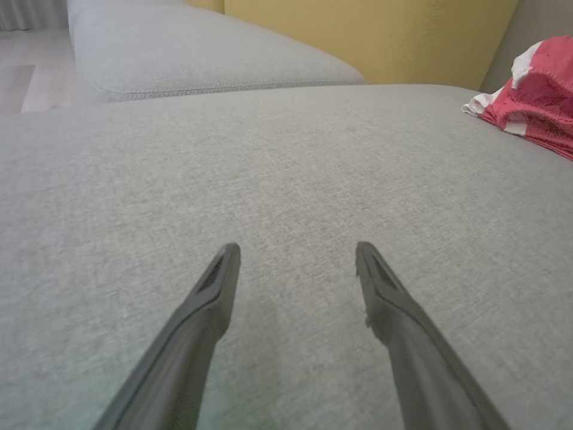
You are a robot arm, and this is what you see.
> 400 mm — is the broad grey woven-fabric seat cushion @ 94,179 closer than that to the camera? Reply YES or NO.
YES.
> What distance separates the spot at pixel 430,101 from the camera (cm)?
Roughly 35.5 cm from the viewpoint.
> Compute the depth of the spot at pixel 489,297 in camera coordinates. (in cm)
I'd estimate 12.5 cm.
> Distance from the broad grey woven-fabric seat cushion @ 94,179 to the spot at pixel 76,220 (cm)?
Estimated: 3.4 cm.
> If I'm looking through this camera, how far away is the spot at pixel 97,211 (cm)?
Its depth is about 14.0 cm.
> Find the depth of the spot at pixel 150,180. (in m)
Looks like 0.162 m.
